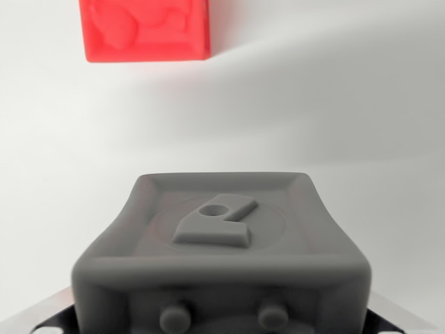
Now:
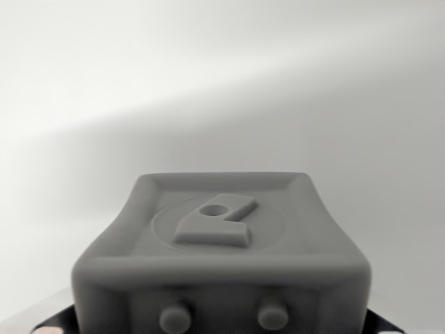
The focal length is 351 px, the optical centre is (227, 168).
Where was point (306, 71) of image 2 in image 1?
[317, 166]
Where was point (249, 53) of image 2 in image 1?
[285, 155]
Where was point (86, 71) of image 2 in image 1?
[190, 161]
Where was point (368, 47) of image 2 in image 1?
[353, 155]
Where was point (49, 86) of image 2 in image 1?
[167, 169]
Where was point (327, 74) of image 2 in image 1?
[329, 168]
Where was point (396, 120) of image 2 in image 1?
[368, 195]
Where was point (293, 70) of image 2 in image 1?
[309, 166]
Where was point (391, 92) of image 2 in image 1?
[365, 180]
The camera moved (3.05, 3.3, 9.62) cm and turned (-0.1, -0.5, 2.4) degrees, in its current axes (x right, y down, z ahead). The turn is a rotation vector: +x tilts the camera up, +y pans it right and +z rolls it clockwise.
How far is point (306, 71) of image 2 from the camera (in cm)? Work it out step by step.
Match in image 1: (317, 166)
Lens distortion: small
Without the rotation = (317, 166) rotated by (0.1, 0.5, -2.4) degrees = (320, 162)
Disparity in y = 162 − 71 = 91 px
Pixels from centre = 162 − 168 = -6 px
Depth = (focal length × move down − pixels from centre × move ahead) / disparity = (351 × 3.3 − (-6) × 9.62) / 91 = (1158.3 − (-57.72)) / 91 = 1216.02 / 91 = 13.4 cm
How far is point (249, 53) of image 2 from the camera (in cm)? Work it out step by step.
Match in image 1: (285, 155)
Lens distortion: small
Without the rotation = (285, 155) rotated by (0.1, 0.5, -2.4) degrees = (288, 152)
Disparity in y = 152 − 53 = 99 px
Pixels from centre = 152 − 168 = -16 px
Depth = (focal length × move down − pixels from centre × move ahead) / disparity = (351 × 3.3 − (-16) × 9.62) / 99 = (1158.3 − (-153.92)) / 99 = 1312.22 / 99 = 13.3 cm
